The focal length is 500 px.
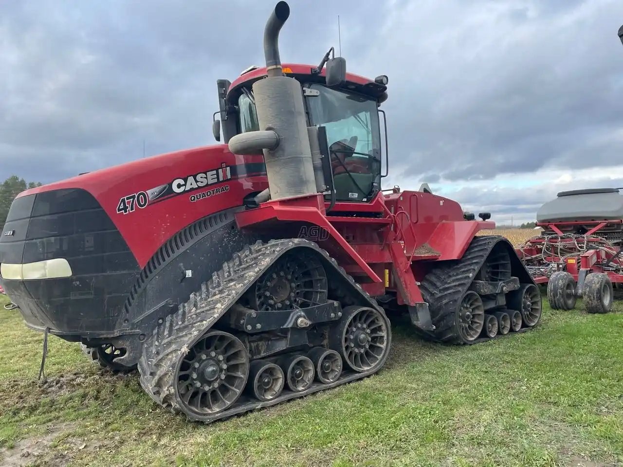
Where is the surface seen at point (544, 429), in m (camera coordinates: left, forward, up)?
(-1.78, 3.82, -1.50)

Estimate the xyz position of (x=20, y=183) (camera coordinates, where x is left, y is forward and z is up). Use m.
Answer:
(19.27, 33.06, 3.30)

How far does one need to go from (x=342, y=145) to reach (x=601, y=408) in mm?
3612

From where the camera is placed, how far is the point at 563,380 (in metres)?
4.97

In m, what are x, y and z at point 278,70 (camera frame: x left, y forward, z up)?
(0.33, 4.93, 1.60)

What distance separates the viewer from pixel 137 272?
4.40 meters

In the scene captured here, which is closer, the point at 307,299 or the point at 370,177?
the point at 307,299

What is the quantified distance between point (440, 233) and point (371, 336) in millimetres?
2536

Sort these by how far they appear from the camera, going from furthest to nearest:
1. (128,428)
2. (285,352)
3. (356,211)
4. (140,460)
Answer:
(356,211) > (285,352) > (128,428) > (140,460)

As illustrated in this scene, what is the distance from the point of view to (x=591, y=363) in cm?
555

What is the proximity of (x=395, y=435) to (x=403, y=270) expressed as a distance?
9.26 ft

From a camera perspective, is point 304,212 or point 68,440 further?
point 304,212

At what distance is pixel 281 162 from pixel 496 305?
4.30 metres

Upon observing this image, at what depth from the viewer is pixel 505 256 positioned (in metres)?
7.81

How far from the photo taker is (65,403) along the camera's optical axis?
16.3 ft

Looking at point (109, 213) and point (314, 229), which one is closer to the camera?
point (109, 213)

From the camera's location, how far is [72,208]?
4.19m

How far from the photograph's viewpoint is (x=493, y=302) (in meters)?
7.41

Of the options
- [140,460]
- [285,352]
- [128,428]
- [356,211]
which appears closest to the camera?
[140,460]

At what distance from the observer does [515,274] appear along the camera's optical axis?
820 centimetres

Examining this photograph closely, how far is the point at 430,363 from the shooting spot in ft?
19.3

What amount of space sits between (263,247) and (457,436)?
233 centimetres

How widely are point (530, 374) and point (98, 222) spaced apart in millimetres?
4504
